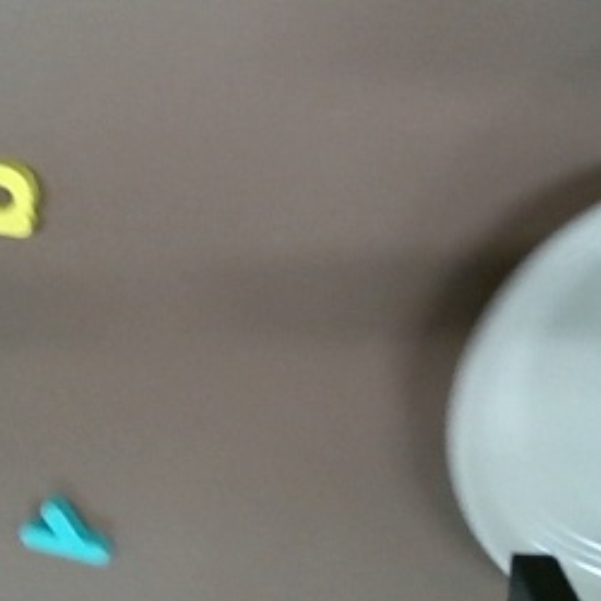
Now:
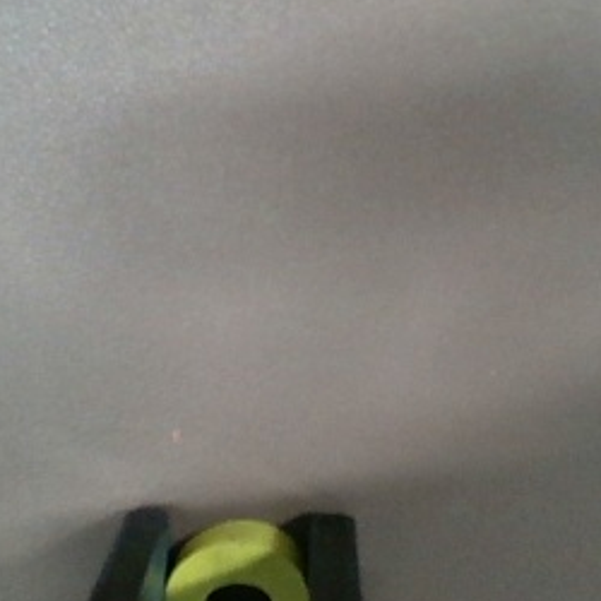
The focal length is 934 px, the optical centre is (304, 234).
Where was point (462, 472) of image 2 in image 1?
[119, 157]
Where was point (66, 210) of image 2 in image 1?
out of view
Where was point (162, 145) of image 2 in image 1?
out of view
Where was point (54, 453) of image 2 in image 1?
out of view
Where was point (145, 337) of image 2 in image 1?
out of view
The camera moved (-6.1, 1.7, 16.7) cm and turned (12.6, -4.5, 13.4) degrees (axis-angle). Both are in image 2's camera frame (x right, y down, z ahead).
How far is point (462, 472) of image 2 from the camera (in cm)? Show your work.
Match in image 1: (119, 157)
Lens distortion: small
Without the rotation = (119, 157) rotated by (-12.6, 4.5, -13.4) degrees = (204, 398)
Shift in x = 204 - 462 = -258 px
Pixels from centre = 204 - 304 = -100 px
Depth = (focal length * move right - pixels from centre * move ahead) / shift = (934 * (-6.1) - (-100) * 16.7) / (-258) = (-5697.4 - (-1670)) / (-258) = -4027.4 / (-258) = 15.6 cm
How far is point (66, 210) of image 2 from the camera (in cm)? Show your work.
Match in image 1: out of view, so can't triangulate
Estimated depth ~ 15.0 cm
